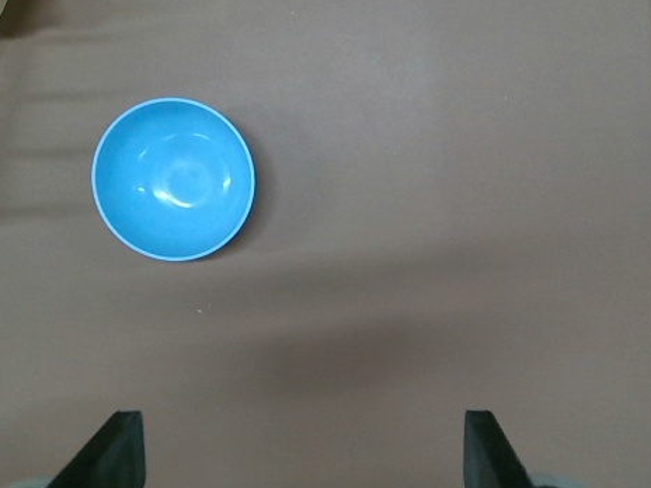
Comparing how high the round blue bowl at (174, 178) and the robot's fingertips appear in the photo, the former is higher.
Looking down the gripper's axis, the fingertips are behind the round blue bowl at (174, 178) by 33 cm.
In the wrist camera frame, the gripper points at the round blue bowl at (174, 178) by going up.
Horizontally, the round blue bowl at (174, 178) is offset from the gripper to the left.
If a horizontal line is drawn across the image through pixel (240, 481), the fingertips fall above it.
